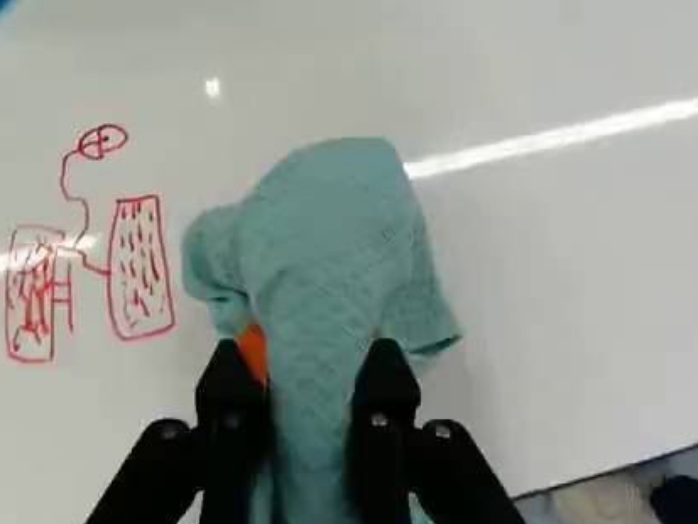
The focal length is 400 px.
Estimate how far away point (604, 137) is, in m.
0.283
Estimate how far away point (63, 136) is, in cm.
30.8
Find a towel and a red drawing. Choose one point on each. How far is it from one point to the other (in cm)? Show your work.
Towel: at (318, 256), depth ≈ 13.0 cm
Red drawing: at (136, 276), depth ≈ 27.4 cm
Offset in the image plane ≈ 11.8 cm
Depth offset = 27.4 - 13.0 = 14.4 cm
Distance = √(offset in the image plane² + depth offset²) = √(11.8² + 14.4²) = 18.6 cm
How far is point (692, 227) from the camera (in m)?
0.262
